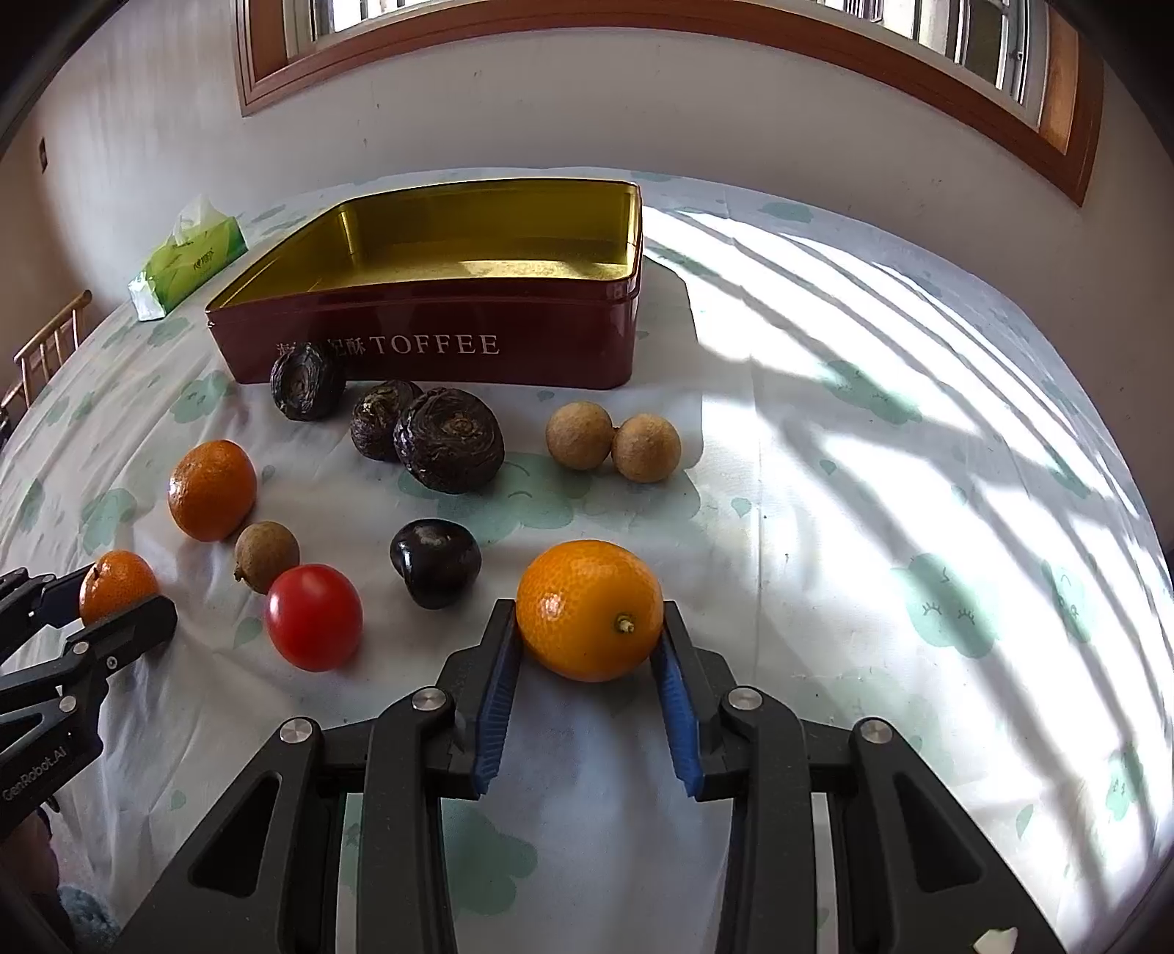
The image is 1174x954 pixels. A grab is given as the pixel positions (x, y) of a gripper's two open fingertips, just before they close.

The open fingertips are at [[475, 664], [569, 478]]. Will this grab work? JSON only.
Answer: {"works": false, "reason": "misses"}

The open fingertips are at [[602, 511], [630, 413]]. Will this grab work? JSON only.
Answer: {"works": true}

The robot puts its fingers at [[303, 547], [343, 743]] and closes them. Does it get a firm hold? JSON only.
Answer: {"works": true}

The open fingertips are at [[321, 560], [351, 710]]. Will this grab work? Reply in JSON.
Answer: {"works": true}

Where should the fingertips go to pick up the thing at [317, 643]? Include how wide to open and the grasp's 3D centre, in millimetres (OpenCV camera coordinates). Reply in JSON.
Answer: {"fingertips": [[262, 616], [403, 649]], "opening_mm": 54, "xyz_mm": [-78, 40, 116]}

